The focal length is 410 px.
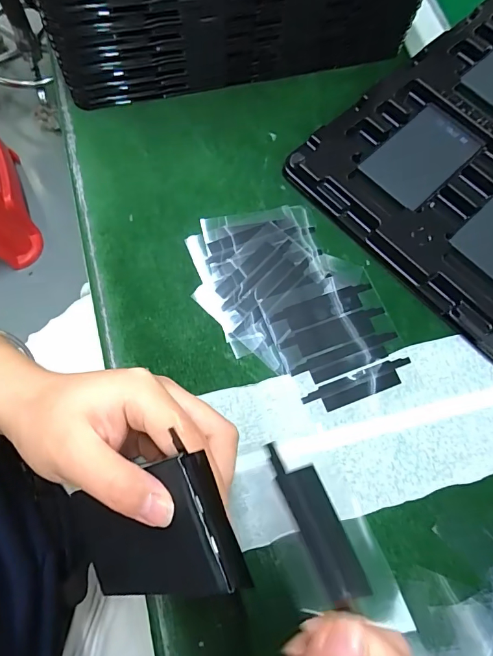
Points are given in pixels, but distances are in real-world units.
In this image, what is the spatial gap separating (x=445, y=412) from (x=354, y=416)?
6.0 centimetres

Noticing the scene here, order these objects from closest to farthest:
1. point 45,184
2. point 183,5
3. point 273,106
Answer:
point 183,5 → point 273,106 → point 45,184

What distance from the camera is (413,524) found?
9.63 inches

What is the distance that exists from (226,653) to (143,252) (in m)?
0.242

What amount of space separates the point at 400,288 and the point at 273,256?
0.303ft

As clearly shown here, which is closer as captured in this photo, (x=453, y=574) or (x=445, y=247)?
(x=453, y=574)

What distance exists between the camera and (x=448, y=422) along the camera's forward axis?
0.266 meters

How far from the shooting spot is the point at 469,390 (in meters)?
0.274

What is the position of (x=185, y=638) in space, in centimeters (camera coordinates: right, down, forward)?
(-3.3, 16.6, 21.6)

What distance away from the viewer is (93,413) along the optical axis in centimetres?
17.7

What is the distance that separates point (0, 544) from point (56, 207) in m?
1.372

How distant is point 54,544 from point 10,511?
67 mm

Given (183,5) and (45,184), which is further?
(45,184)

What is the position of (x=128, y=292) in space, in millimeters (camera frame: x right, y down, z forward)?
(-79, -24, 273)

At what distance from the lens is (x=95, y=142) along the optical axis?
12.37 inches

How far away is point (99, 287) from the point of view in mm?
273

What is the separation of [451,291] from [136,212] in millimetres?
224

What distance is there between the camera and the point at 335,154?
0.302 meters

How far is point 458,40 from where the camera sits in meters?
0.349

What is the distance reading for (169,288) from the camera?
0.910ft

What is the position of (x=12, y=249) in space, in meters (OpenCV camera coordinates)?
(-0.588, -0.198, 1.007)

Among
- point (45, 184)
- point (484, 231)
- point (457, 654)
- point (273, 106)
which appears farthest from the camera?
point (45, 184)
